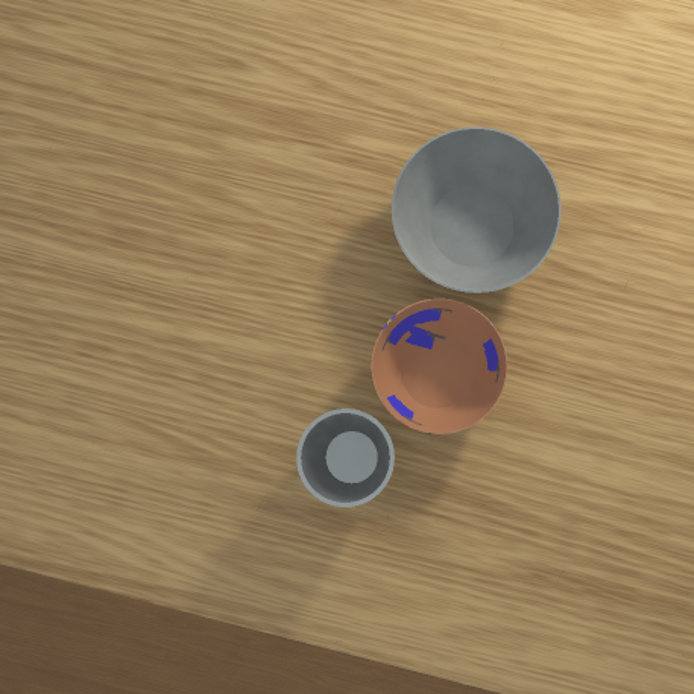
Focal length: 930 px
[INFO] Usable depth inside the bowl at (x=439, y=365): 1.6 in
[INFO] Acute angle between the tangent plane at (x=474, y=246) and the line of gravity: 90 deg
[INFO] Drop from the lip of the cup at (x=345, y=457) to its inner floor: 2.6 in
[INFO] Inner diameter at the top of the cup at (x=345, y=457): 2.5 in
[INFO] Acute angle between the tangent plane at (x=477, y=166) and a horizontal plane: 55 deg
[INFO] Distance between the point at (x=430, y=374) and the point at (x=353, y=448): 3.3 in
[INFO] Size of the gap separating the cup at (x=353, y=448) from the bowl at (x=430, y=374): 0.4 in
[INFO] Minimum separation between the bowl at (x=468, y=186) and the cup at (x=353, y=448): 4.3 in
